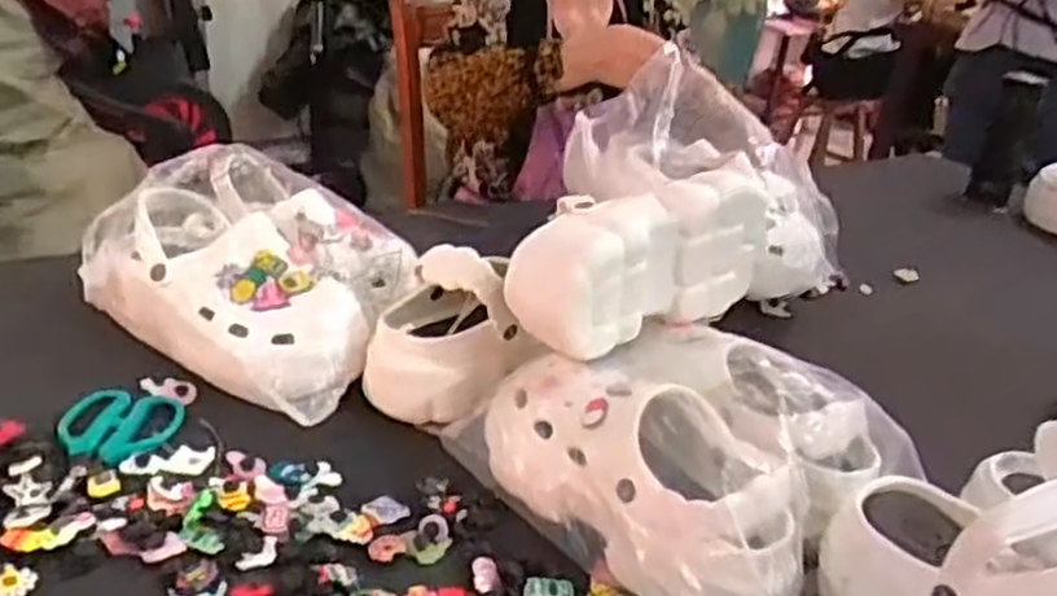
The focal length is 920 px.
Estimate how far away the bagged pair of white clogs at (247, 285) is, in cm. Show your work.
Opposite edges: (100, 213), (363, 369)
Real span ≈ 27.2 cm
Span in pixels = sqrt((363 - 100)^2 + (369 - 213)^2) = 306 px
Depth = focal length * real span / span in pixels = 920 * 27.2 / 306 = 81.8 cm
